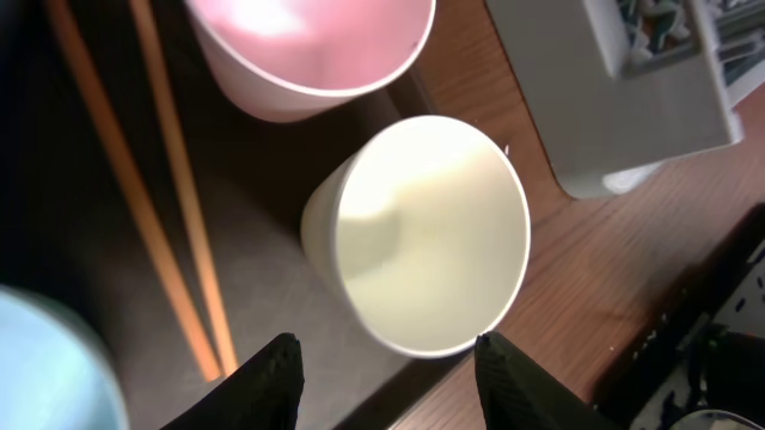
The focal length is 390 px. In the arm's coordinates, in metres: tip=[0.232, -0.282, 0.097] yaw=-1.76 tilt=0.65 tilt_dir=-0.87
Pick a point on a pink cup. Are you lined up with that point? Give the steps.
Pink cup: at (301, 54)
Where the gripper would land, going straight down: (290, 289)
Gap right in the picture ≈ 0.002 m
Gap up in the picture ≈ 0.115 m
Picture right, in the arm's axes = (cos(yaw), sin(yaw)) = (cos(-1.76), sin(-1.76)) = (-0.188, -0.982)
Picture up, in the arm's axes = (-sin(yaw), cos(yaw)) = (0.982, -0.188)
Move = gap right * picture right + gap up * picture up = 0.002 * (-0.188, -0.982) + 0.115 * (0.982, -0.188) = (0.113, -0.024) m
New position = tip + move = (0.232, -0.282) + (0.113, -0.024) = (0.345, -0.306) m
Length of the move = sqrt(0.113^2 + (-0.024)^2) = 0.116 m
Lined up (within 0.02 m)? 0.116 >= 0.02, so no
